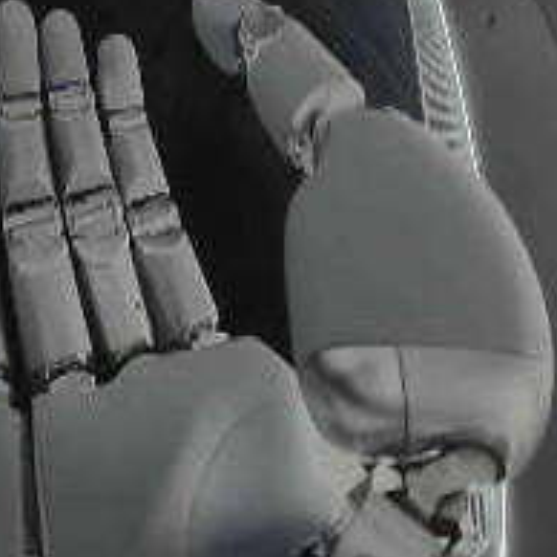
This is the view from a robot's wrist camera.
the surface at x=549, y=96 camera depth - 139.5 centimeters
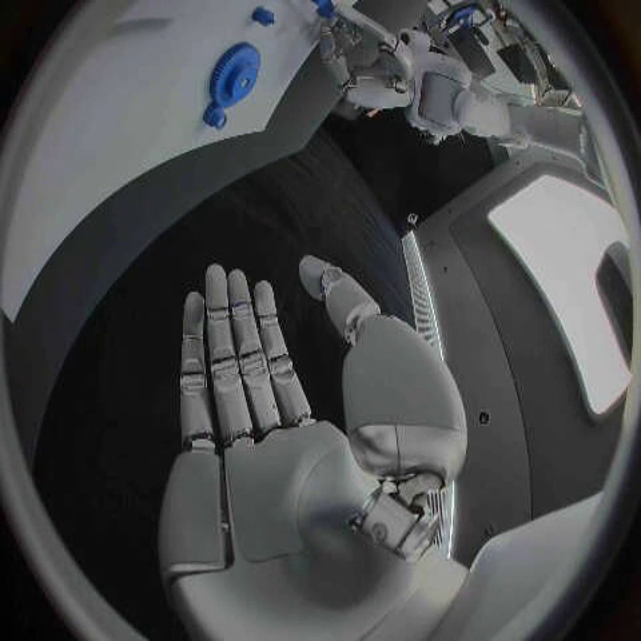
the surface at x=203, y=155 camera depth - 18.6 centimeters
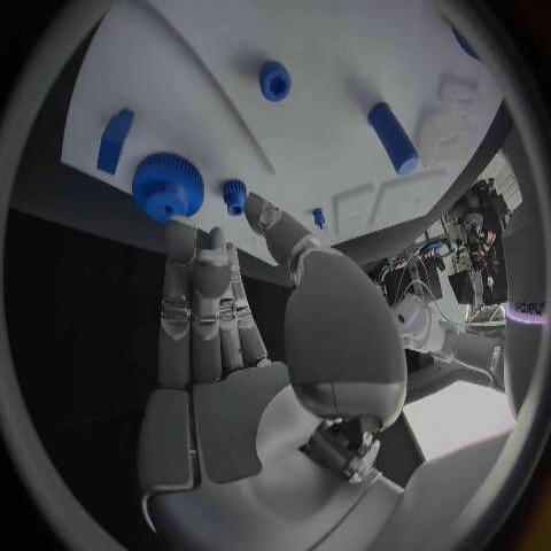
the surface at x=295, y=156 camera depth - 10.5 centimeters
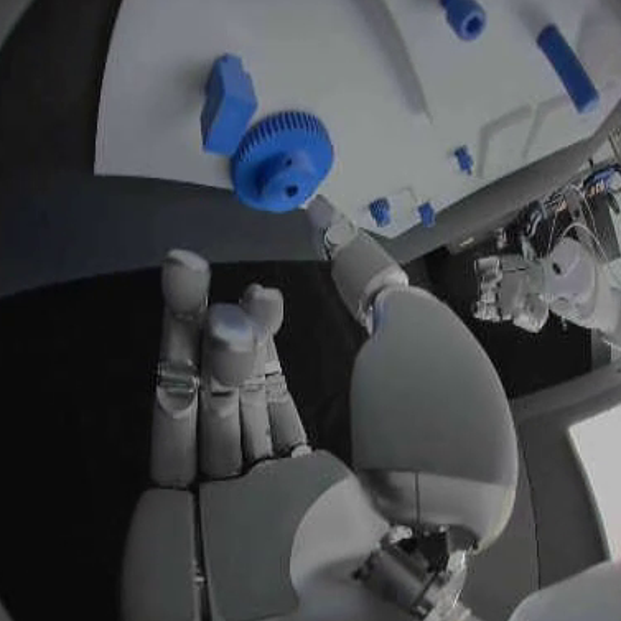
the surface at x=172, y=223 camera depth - 14.8 centimeters
